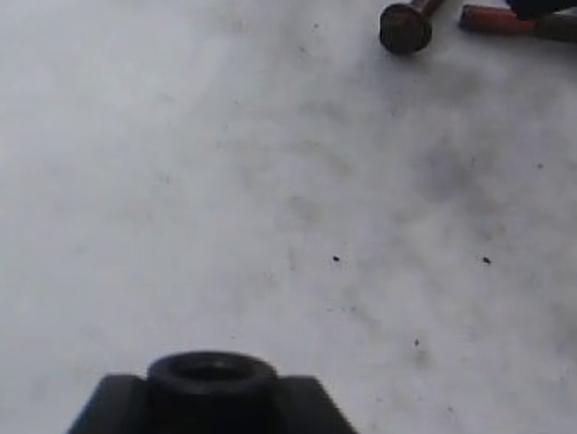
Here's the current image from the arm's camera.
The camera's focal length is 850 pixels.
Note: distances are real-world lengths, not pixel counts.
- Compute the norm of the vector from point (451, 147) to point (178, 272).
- 107 mm
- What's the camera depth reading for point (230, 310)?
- 271 mm
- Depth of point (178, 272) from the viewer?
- 277 mm
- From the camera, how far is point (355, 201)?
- 293 mm
